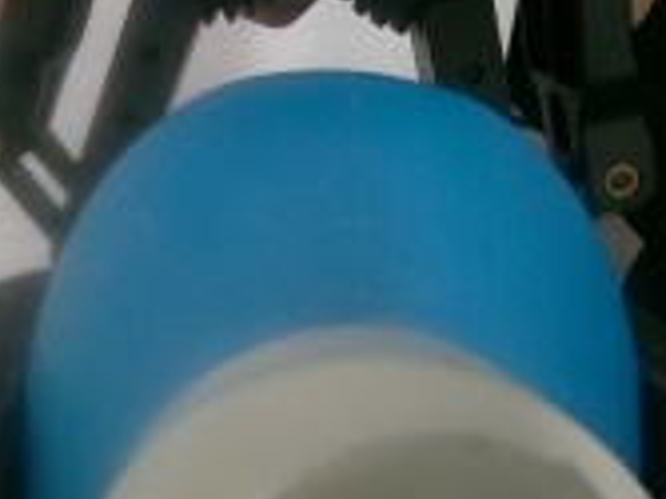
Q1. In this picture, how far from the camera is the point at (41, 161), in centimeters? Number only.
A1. 13.3

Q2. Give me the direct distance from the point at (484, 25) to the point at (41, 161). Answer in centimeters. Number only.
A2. 7.0

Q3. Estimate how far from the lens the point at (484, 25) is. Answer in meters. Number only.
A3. 0.132

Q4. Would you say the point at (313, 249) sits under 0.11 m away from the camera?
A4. Yep

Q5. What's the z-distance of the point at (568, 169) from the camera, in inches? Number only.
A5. 5.8

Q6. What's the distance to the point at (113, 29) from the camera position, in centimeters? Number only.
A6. 34.9

